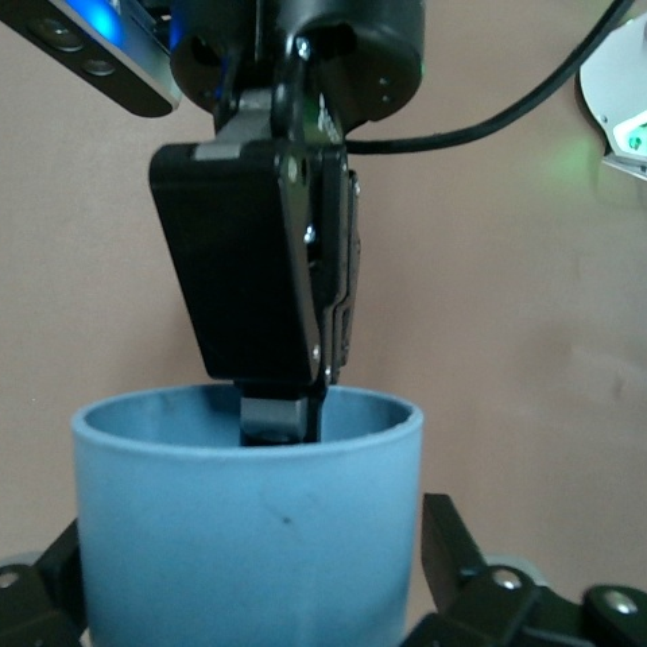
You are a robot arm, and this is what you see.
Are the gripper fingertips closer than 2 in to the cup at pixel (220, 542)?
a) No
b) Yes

a

